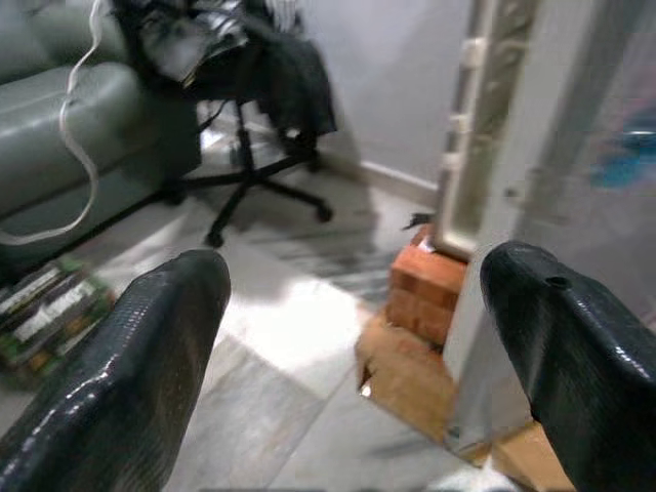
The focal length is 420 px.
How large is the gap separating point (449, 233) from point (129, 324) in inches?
34.03

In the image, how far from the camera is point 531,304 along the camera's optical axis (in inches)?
3.10

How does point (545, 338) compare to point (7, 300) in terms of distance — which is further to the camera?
point (7, 300)

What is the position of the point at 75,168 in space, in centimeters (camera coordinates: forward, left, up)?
(100.4, 62.7, 19.1)

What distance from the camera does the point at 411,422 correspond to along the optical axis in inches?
32.30

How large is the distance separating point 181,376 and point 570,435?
0.221ft

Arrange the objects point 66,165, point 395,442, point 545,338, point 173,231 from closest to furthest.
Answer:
point 545,338, point 395,442, point 66,165, point 173,231

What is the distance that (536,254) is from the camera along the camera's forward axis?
0.292ft

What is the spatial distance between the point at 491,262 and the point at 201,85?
996 millimetres

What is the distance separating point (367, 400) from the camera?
858 mm

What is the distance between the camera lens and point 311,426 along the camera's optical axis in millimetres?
823

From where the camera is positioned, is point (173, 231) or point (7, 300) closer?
point (7, 300)

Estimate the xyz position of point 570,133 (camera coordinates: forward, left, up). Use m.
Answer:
(0.298, -0.172, 0.082)

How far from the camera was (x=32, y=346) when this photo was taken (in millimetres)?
806

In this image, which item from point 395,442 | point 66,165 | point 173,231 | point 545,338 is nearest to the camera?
point 545,338

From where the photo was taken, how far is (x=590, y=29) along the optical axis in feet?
0.85

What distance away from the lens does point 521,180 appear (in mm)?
342

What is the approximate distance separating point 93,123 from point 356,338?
819 mm

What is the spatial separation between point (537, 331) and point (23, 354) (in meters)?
0.98

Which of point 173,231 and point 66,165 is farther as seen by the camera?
point 173,231

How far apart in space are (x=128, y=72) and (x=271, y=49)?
43.2cm

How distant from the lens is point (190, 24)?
858 millimetres

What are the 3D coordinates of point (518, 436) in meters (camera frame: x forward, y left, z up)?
(0.782, -0.352, -0.359)
